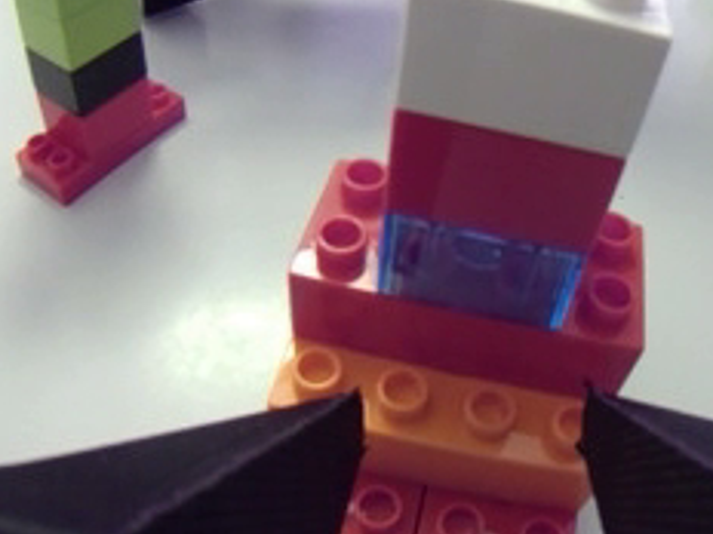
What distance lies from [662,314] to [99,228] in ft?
0.622

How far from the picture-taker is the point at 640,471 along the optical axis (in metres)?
0.101

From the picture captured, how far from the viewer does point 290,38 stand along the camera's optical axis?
0.307m

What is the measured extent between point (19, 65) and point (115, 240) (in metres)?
0.130

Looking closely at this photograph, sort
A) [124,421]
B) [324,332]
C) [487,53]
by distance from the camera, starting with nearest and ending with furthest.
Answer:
1. [487,53]
2. [324,332]
3. [124,421]

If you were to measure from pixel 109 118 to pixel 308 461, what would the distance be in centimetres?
16.5

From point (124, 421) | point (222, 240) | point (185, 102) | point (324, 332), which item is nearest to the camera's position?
point (324, 332)

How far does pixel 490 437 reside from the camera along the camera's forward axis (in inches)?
4.68

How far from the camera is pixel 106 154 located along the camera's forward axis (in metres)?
0.238

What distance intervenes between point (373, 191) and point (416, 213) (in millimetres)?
30

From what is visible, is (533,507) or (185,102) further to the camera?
(185,102)

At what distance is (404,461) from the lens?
0.127m

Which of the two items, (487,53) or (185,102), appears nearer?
(487,53)

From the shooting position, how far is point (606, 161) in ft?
0.279

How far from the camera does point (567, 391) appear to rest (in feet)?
0.406

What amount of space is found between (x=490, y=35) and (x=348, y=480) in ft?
0.303

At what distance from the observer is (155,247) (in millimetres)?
223

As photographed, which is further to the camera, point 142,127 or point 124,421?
point 142,127

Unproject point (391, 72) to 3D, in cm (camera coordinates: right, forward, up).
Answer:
(1.4, 29.1, 8.3)

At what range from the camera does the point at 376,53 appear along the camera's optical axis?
30.0cm

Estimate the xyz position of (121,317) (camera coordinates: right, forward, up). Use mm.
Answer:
(-72, 204, -16)

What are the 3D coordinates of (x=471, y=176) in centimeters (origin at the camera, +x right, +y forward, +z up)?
(1.6, 9.3, 1.2)
